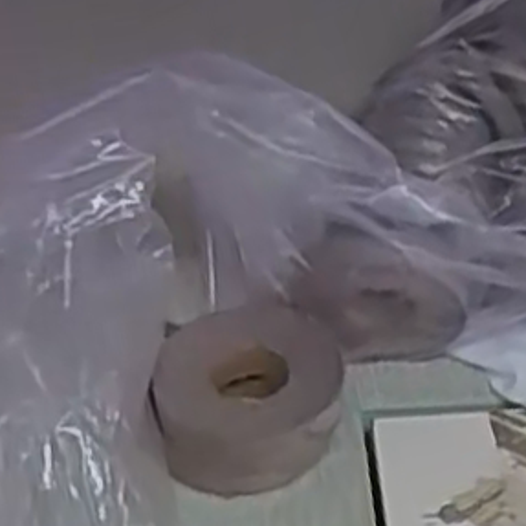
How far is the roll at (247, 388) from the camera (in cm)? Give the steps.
Edges: (247, 305), (247, 495)
Real size ≈ 9.6 cm
Size in pixels = 495 - 305 = 190 px
Focal length ≈ 1120 px
Depth = focal length · real size / size in pixels = 1120 · 9.6 / 190 = 56.6 cm
